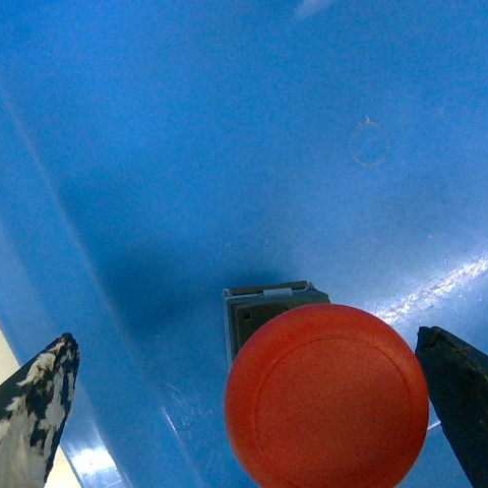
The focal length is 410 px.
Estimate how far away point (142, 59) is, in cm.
14.5
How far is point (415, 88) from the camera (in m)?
0.154
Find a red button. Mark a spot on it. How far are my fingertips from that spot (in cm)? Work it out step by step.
Where the fingertips would meet: at (251, 348), depth ≈ 10.0 cm
Red button: at (326, 393), depth ≈ 7.4 cm
Forward = object depth − fingertip depth = 7.4 − 10.0 = -2.6 cm
Right of the fingertips ≈ 1.2 cm
Down from the fingertips ≈ 0.3 cm
Distance = √(forward² + right² + down²) = √((-2.6)² + 1.2² + 0.3²) = 2.9 cm
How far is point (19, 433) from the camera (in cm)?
7.3
